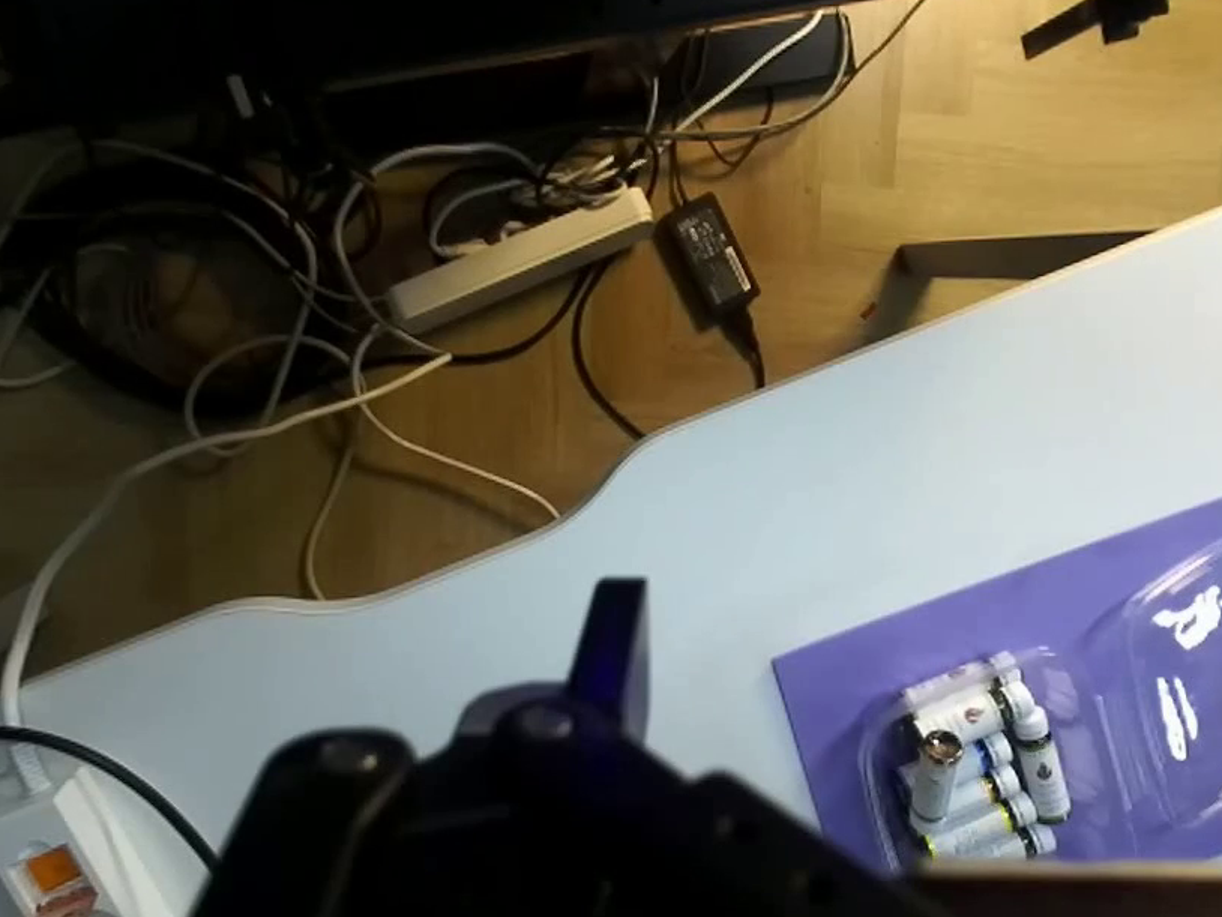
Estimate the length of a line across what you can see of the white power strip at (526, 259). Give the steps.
Real size ≈ 30.7 cm
Edges: (395, 315), (651, 207)
Size in pixels = √((651 - 395)² + (315 - 207)²) = 278 px
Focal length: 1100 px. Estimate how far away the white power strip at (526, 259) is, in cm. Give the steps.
Distance = focal length · real size / size in pixels = 1100 · 30.7 / 278 = 121.5 cm
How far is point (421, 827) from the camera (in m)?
0.108
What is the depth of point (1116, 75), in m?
1.437
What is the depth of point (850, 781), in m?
0.711
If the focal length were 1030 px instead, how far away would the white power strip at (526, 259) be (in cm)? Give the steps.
Distance = focal length · real size / size in pixels = 1030 · 30.7 / 278 = 113.7 cm
